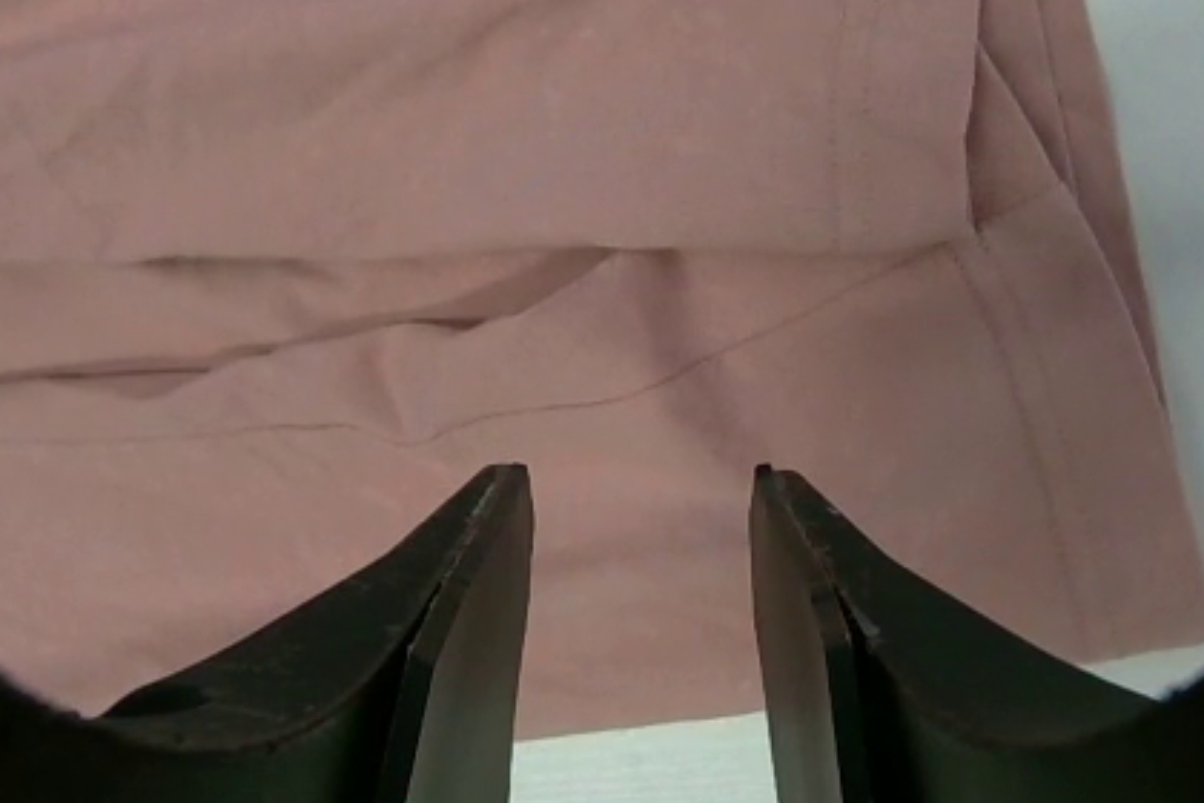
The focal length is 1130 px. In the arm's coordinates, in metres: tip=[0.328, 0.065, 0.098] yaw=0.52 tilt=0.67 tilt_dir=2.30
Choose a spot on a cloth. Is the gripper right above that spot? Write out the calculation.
Cloth: pixel (1162, 612)
Spot straight below the gripper: (717, 342)
Error right in the picture ≈ 0.094 m
Error up in the picture ≈ -0.055 m
Picture right, in the arm's axes = (cos(yaw), sin(yaw)) = (cos(0.52), sin(0.52)) = (0.868, 0.497)
Picture up, in the arm's axes = (-sin(yaw), cos(yaw)) = (-0.497, 0.868)
Move = error right × picture right + error up × picture up = 0.094 × (0.868, 0.497) + (-0.055) × (-0.497, 0.868) = (0.109, -0.001) m
Goal = tip + move = (0.328, 0.065) + (0.109, -0.001) = (0.437, 0.064) m
Distance to move = √(0.109² + (-0.001)²) = 0.109 m
Lined up (within 0.02 m)? 0.109 ≥ 0.02, so no
